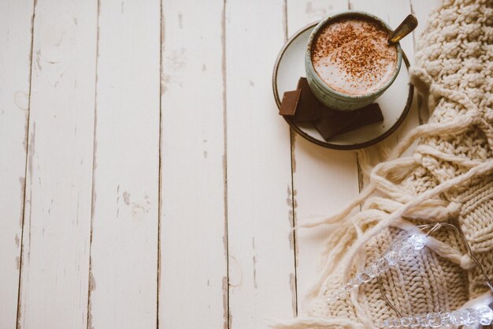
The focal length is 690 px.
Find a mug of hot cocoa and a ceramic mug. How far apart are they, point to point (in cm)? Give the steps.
Mug of hot cocoa: at (351, 60), depth ≈ 67.6 cm
Ceramic mug: at (332, 93), depth ≈ 66.3 cm
Offset in the image plane ≈ 3.9 cm
Depth offset = 67.6 − 66.3 = 1.3 cm
Straight-line distance = √(offset in the image plane² + depth offset²) = √(3.9² + 1.3²) = 4.1 cm
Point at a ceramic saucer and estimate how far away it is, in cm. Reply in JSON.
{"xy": [353, 138], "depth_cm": 72.7}
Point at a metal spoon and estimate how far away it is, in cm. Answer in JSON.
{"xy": [403, 29], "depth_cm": 65.0}
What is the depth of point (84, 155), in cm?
76.0
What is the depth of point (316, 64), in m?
0.674
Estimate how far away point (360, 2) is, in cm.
77.6
